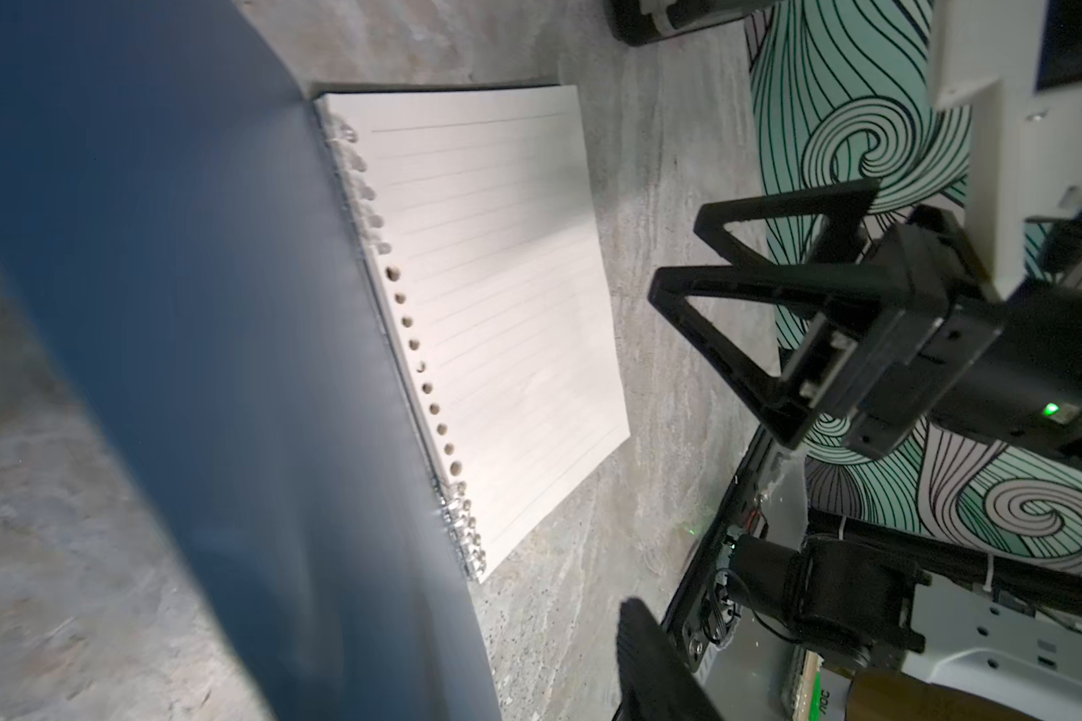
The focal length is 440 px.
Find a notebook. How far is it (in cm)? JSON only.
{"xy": [461, 169], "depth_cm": 20.2}
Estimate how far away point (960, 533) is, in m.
0.59
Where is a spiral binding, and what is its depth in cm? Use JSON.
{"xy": [342, 136], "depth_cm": 16.5}
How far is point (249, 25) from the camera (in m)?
0.14
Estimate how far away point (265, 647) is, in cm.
15.9
